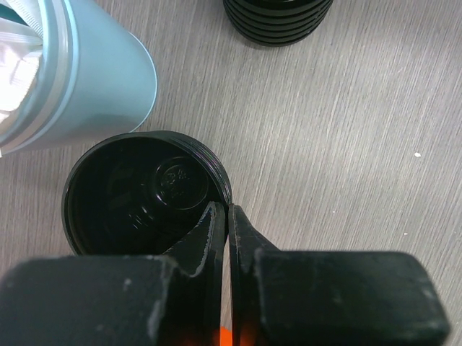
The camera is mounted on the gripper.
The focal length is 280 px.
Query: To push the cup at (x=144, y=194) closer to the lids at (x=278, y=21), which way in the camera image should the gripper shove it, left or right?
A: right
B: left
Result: A: right
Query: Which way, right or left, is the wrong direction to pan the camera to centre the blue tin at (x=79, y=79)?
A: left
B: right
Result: B: right
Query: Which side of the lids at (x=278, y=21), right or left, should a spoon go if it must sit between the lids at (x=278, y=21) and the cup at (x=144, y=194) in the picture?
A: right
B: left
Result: B: left
